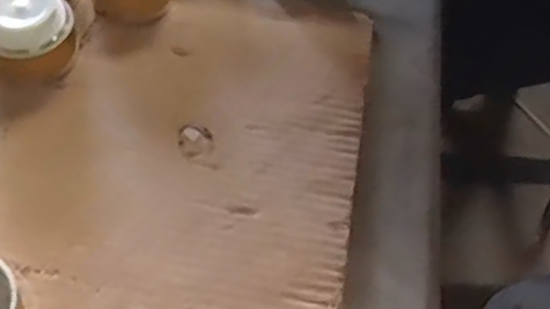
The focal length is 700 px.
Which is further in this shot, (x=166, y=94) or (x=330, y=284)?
(x=166, y=94)

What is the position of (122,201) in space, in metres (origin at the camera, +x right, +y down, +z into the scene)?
(-0.102, 0.031, 0.464)

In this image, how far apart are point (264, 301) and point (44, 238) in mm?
146

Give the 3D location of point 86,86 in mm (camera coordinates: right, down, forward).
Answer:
(-140, -51, 512)

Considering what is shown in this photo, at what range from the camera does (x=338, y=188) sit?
480mm

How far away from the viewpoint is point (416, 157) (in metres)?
0.512

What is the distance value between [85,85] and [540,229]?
2.773 ft

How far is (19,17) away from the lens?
0.480 m

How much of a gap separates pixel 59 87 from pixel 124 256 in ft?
0.479

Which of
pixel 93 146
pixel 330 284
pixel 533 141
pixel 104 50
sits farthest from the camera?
pixel 533 141

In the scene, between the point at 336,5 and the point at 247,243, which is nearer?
the point at 247,243

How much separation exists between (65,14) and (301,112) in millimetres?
187

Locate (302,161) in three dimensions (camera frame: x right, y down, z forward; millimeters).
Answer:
(19, 5, 491)

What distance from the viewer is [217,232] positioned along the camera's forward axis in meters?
0.457

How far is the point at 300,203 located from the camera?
0.471 metres

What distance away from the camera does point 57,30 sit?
49.4 cm

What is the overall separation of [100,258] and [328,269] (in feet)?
0.469

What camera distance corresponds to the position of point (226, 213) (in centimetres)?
46.5

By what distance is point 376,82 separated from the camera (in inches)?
20.88

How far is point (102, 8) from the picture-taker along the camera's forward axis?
0.553 m

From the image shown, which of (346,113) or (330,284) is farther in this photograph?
(346,113)

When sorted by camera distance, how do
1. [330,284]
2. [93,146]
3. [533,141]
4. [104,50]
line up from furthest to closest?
[533,141] → [104,50] → [93,146] → [330,284]

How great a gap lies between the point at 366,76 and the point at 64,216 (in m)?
0.241
